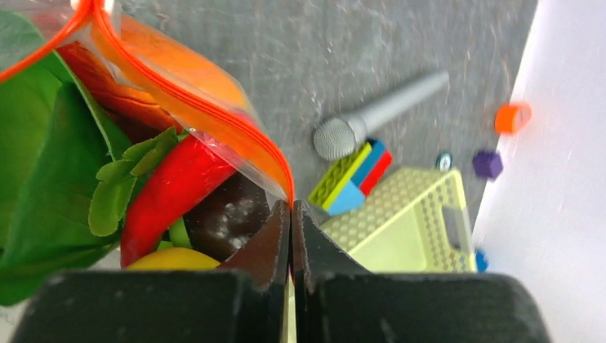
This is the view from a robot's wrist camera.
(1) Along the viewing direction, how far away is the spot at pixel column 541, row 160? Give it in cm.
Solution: Approximately 60.9cm.
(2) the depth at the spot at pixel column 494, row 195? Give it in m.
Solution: Approximately 0.658m.
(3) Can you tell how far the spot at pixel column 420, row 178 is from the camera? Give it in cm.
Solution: Approximately 45.7cm.
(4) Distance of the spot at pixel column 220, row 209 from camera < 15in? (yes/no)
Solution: Yes.
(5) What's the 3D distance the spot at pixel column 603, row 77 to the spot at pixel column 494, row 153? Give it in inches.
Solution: Approximately 7.8in.
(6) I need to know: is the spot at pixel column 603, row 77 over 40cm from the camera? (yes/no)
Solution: Yes.
